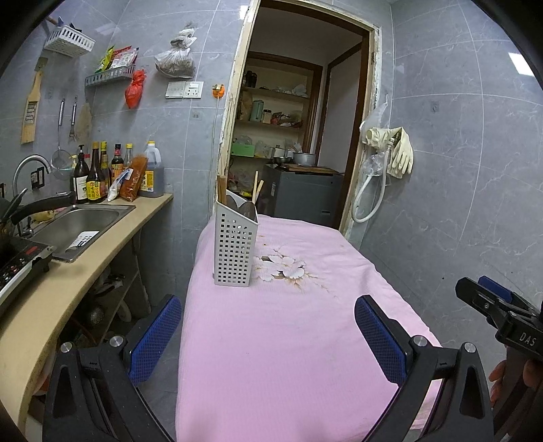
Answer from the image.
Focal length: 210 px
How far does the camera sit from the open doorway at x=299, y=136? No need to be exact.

about 2162 mm

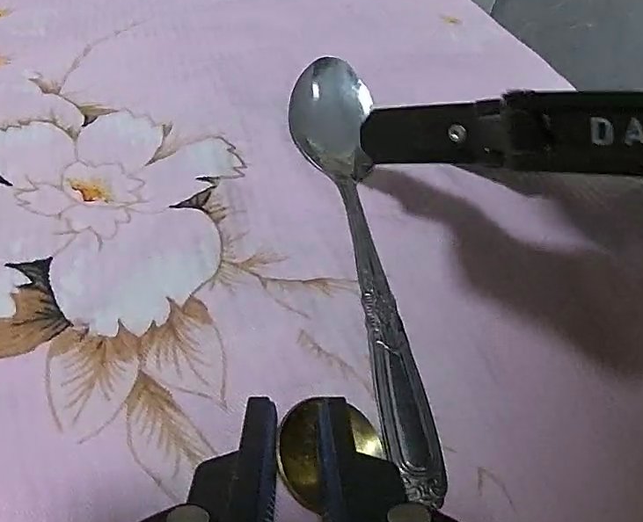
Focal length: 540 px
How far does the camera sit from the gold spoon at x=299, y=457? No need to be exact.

about 118 mm

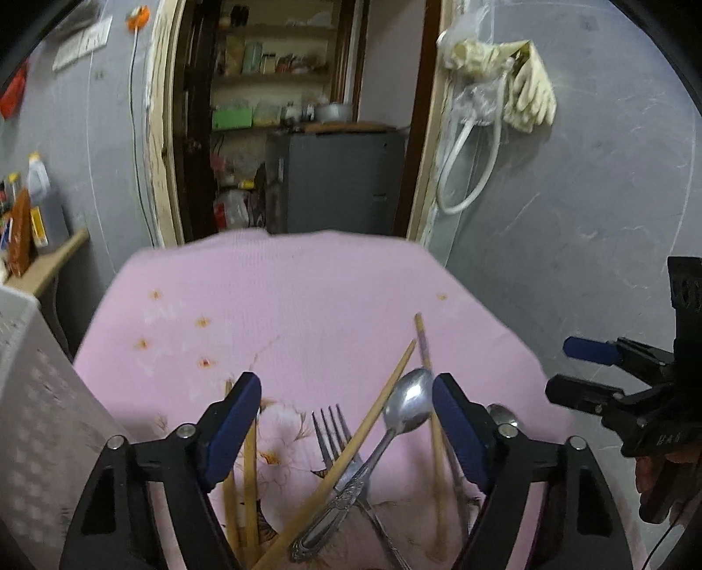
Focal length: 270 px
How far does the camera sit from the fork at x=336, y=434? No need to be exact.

about 175 mm

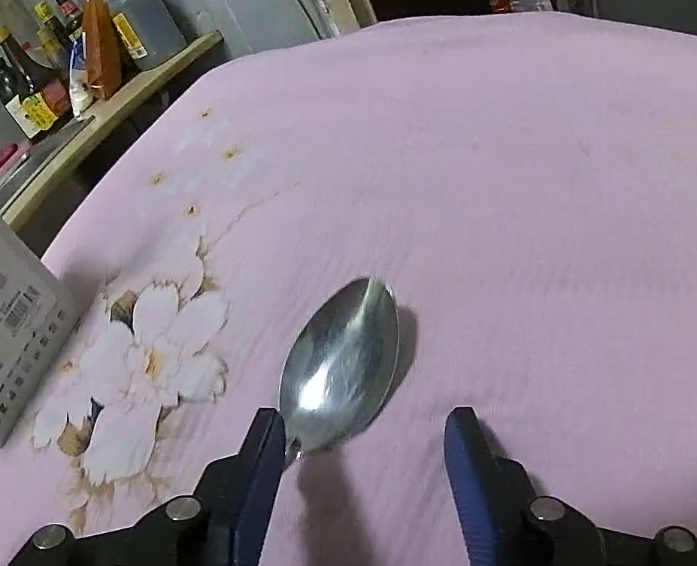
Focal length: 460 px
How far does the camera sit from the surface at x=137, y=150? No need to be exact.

about 344 mm

